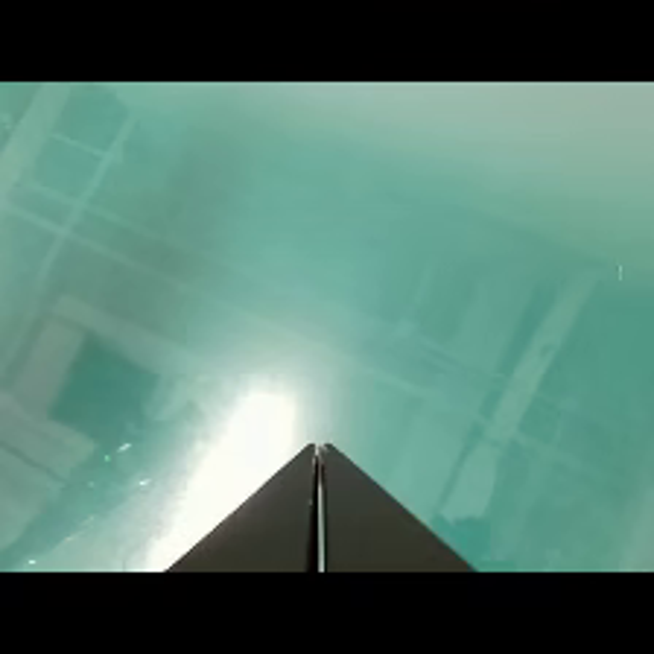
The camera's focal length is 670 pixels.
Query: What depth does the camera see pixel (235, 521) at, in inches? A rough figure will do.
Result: 5 in
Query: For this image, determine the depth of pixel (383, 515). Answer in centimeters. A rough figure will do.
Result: 12 cm
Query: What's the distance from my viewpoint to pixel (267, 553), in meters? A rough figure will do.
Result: 0.11 m
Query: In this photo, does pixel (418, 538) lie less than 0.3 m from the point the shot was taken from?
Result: yes
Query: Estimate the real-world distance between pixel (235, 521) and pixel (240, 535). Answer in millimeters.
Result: 7 mm
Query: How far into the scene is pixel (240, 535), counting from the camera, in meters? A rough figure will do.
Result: 0.11 m
